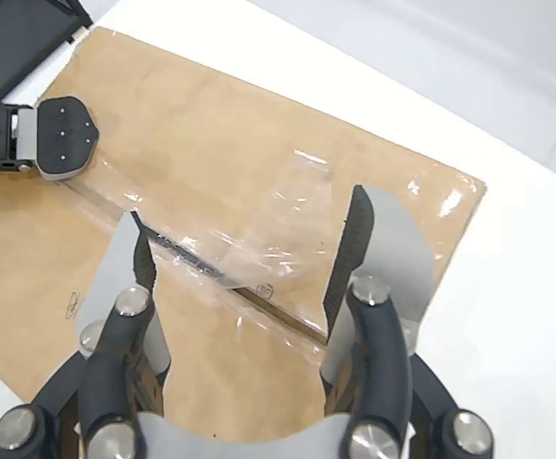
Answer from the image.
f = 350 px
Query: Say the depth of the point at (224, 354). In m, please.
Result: ~0.21 m
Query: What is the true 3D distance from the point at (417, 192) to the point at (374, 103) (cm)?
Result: ~25 cm
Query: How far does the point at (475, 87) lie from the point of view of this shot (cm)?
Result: ~107 cm
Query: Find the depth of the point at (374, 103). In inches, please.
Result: ~16 in
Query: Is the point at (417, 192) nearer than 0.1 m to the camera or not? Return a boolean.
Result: false
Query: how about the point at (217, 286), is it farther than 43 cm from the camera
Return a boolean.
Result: false
